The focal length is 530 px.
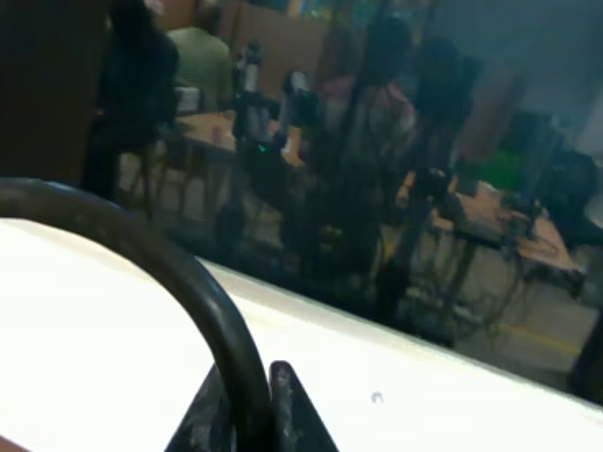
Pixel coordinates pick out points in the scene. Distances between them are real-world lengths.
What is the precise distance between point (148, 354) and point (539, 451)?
473 millimetres

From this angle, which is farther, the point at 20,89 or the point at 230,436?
the point at 20,89

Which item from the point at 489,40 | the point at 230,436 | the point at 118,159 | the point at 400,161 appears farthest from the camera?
the point at 118,159

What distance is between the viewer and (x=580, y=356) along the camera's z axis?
0.616m

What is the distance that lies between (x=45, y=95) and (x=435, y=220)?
53.4 centimetres

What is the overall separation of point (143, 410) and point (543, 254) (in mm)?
542

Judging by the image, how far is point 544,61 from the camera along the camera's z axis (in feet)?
1.795

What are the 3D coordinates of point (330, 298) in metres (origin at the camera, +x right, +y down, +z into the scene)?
(0.034, 0.090, 0.673)

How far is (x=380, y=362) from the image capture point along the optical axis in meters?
0.624

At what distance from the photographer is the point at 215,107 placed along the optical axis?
2.103 feet

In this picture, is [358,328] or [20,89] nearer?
[358,328]

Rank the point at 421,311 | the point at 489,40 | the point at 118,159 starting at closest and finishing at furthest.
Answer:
the point at 489,40 < the point at 421,311 < the point at 118,159

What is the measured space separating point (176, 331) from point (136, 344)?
0.217ft

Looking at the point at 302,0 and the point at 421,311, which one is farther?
the point at 421,311

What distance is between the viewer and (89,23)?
2.132 ft

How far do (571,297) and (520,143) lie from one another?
6.97 inches

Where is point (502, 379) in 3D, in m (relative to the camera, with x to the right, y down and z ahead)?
(0.220, 0.168, 0.615)

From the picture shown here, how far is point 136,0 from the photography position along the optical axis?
2.060ft

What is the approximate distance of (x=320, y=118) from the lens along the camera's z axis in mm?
615

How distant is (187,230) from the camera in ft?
2.283

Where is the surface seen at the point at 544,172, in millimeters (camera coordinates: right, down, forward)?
(253, -57, 574)

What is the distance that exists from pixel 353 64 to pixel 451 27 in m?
0.108

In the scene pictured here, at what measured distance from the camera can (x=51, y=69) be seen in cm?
68.0
